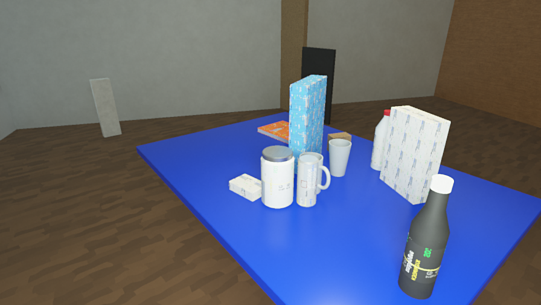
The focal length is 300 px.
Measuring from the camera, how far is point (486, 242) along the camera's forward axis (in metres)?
0.677

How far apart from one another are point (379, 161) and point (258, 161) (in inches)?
16.07

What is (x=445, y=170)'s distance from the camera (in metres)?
1.001

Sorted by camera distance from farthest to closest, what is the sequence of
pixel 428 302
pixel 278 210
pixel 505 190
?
1. pixel 505 190
2. pixel 278 210
3. pixel 428 302

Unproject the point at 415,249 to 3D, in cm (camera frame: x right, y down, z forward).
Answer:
(24.7, 16.4, 51.1)

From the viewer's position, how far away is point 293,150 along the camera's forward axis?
95.1 cm

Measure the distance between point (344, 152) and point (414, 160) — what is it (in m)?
0.201

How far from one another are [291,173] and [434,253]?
0.371 meters

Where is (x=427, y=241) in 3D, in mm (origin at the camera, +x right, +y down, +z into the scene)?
(258, 146, 492)

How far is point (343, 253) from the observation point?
0.647 meters

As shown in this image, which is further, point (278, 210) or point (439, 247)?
point (278, 210)

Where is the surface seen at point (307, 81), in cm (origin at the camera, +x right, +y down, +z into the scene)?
(11.2, -21.8, 92.1)

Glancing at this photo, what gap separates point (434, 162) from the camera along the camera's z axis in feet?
2.546

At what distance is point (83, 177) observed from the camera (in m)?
2.406

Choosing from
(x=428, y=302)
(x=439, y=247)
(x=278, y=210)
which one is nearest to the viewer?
(x=439, y=247)

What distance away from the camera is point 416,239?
1.655ft

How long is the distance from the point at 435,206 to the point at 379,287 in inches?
7.78

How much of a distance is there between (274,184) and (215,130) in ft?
2.227

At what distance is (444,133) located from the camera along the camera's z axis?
746mm

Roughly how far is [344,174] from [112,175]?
2.111 meters

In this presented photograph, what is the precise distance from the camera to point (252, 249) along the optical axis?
2.170ft

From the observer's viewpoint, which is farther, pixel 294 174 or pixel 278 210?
pixel 294 174
